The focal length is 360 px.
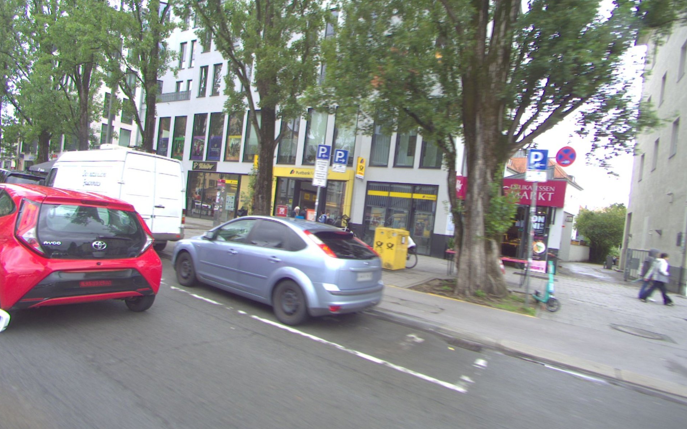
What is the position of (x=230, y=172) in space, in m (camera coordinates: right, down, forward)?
(-8.07, -2.91, 25.68)

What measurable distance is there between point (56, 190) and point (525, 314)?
40.6 feet

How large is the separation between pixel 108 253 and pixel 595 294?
1329cm

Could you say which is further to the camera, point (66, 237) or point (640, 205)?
point (640, 205)

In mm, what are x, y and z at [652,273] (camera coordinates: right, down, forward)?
(10029, 1844, 11480)

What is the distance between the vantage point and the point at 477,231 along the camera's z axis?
870cm

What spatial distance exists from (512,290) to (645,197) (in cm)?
2092

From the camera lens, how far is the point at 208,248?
20.2 feet

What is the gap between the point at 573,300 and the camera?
9366 mm

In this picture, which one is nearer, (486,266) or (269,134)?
(486,266)

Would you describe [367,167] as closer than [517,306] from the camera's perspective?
No

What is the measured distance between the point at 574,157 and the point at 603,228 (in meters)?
39.7

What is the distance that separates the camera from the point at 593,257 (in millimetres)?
41932

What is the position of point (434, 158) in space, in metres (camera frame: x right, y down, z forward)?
(5.07, -3.00, 20.00)

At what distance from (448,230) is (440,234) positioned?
20.7 inches

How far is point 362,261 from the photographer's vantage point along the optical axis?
516cm

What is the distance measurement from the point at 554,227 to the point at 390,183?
321 inches

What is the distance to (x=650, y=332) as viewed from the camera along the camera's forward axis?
22.7 feet

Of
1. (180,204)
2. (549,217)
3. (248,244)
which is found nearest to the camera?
(248,244)

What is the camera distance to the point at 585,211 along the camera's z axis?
39894 millimetres

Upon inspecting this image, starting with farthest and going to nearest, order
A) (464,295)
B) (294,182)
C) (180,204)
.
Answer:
(294,182) → (180,204) → (464,295)

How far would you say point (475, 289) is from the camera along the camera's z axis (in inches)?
338

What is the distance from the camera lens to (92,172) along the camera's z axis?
9.01 metres
